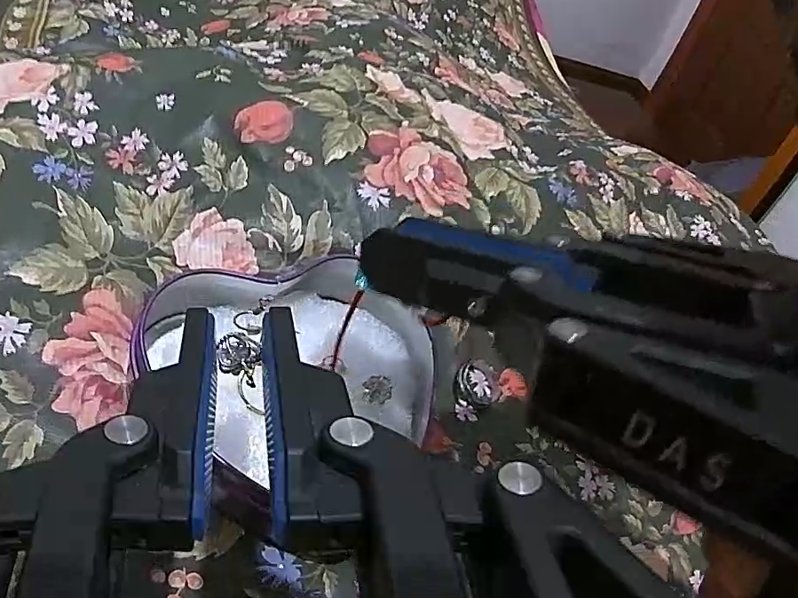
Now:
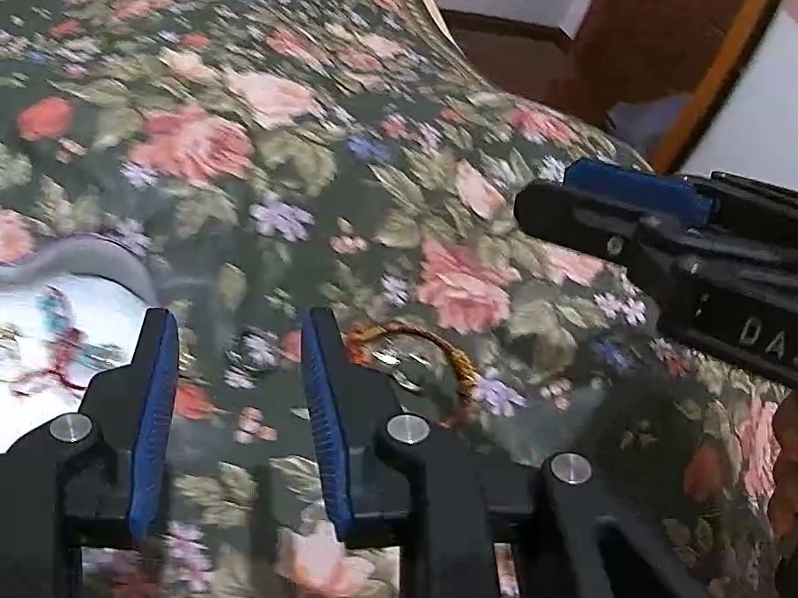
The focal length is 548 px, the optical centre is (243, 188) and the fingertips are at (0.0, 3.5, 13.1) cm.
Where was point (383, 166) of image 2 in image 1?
[574, 210]
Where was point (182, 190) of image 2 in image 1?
[419, 216]
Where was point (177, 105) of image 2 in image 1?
[392, 125]
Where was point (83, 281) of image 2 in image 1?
[331, 305]
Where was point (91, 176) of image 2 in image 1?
[323, 190]
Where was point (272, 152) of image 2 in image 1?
[485, 185]
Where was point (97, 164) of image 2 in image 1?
[327, 178]
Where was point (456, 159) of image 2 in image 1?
[628, 209]
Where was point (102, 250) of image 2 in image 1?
[349, 274]
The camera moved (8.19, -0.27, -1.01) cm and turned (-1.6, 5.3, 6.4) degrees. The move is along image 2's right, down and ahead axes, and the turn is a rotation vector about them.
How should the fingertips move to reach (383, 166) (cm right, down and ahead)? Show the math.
Match in image 1: (574, 210)
Lens distortion: too large to triangulate
Depth by eye ~ 28.8 cm
Right of the camera = (x - centre x) * depth / focal length = (383 - 243) * 28.8 / 548 = 7.4 cm
Down from the camera = (y - centre y) * depth / focal length = (166 - 188) * 28.8 / 548 = -1.2 cm
From the fingertips = (right, down, depth) - fingertips = (7.4, -1.2, 28.8) - (0.0, 3.5, 13.1) = (7.4, -4.7, 15.7) cm
Between the fingers? no
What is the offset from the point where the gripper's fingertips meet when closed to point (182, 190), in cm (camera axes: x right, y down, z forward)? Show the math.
Match in image 1: (419, 216)
Lens distortion: small
Without the rotation = (419, 216) rotated by (1.6, -5.3, -6.4) degrees = (366, 184)
Shift in x = 366 - 182 = 184 px
Pixels from centre = 366 - 243 = 123 px
Depth = (focal length * move right - pixels from centre * move ahead) / shift = (548 * 8.19 - 123 * (-1.01)) / 184 = (4488.12 - (-124.23)) / 184 = 4612.35 / 184 = 25.1 cm
Right of the camera = (x - centre x) * depth / focal length = (182 - 243) * 25.1 / 548 = -2.8 cm
Down from the camera = (y - centre y) * depth / focal length = (190 - 188) * 25.1 / 548 = 0.1 cm
From the fingertips = (right, down, depth) - fingertips = (-2.8, 0.1, 25.1) - (0.0, 3.5, 13.1) = (-2.8, -3.4, 12.0) cm
Between the fingers? no
